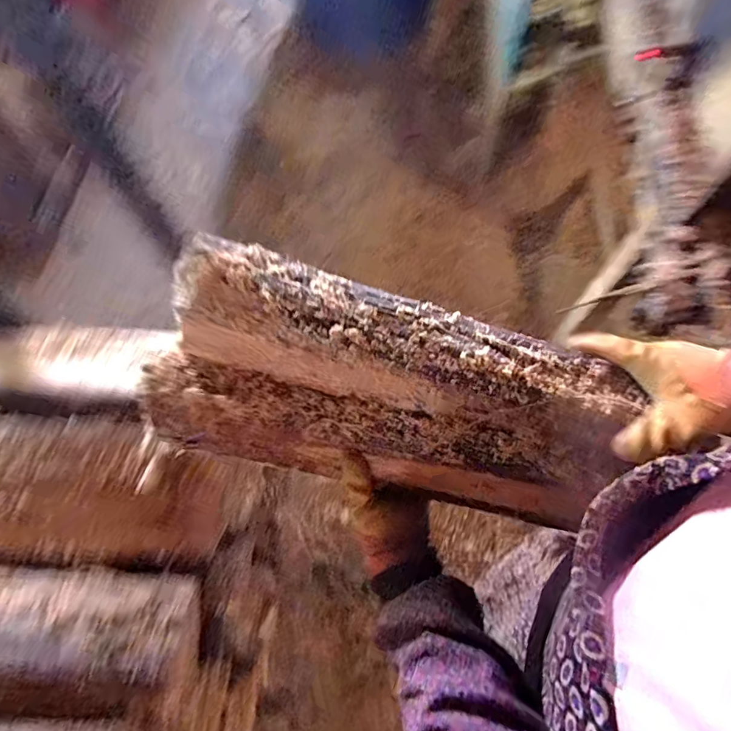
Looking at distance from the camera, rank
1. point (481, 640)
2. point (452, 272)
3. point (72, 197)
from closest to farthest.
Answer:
1. point (481, 640)
2. point (452, 272)
3. point (72, 197)

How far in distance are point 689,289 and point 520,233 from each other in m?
1.156

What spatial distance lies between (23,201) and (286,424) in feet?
6.282

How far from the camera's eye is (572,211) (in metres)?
1.591

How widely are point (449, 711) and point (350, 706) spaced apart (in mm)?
1122

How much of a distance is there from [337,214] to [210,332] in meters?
1.357

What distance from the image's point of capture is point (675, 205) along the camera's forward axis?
0.660 meters

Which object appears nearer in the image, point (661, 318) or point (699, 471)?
point (699, 471)

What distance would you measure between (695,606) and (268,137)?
2.147m

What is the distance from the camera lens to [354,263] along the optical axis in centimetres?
165.5

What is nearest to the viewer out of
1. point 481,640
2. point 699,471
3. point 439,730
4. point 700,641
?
point 700,641

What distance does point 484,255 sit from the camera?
1559 millimetres

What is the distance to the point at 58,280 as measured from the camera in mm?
1812

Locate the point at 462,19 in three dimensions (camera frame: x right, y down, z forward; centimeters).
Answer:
(35.6, -125.2, 172.6)

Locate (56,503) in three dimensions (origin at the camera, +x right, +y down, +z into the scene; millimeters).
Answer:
(-457, 207, 695)

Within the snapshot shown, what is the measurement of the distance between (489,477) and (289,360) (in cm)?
21.4

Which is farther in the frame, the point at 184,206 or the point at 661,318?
the point at 184,206

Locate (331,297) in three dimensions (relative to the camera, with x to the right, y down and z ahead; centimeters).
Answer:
(-2.9, -5.8, 40.5)

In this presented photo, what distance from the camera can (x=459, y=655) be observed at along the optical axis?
0.356m

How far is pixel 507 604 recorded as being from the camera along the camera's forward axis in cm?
61.2

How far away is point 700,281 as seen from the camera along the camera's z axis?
0.618m

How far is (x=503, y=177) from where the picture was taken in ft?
5.390

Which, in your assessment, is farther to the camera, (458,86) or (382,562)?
(458,86)
